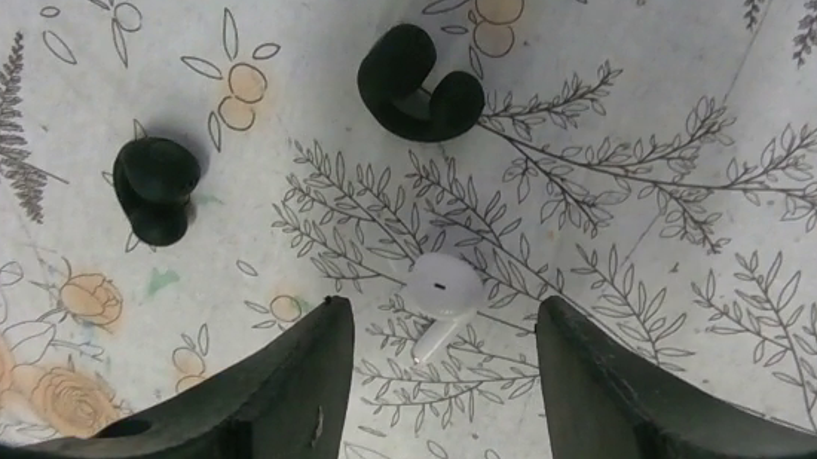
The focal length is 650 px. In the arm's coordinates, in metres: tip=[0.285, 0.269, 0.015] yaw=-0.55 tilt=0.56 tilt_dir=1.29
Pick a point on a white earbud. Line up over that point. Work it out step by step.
White earbud: pixel (443, 291)
Spot straight below the gripper: (451, 291)
Error right in the image ≈ -0.002 m
Error up in the image ≈ -0.001 m
Image right, in the arm's axes = (cos(yaw), sin(yaw)) = (cos(-0.55), sin(-0.55)) = (0.853, -0.523)
Image up, in the arm's axes = (-sin(yaw), cos(yaw)) = (0.523, 0.853)
Move = error right × image right + error up × image up = -0.002 × (0.853, -0.523) + (-0.001) × (0.523, 0.853) = (-0.002, 0.000) m
Target = tip + move = (0.285, 0.269) + (-0.002, 0.000) = (0.283, 0.269) m
Length of the move = √((-0.002)² + 0.000²) = 0.002 m
Already lined up (within 0.02 m)? 0.002 < 0.02, so yes
